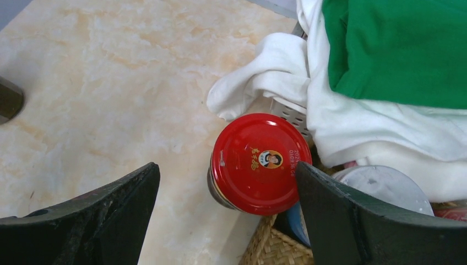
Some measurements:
the tall bottle seen at (x=12, y=96) depth	29.7cm
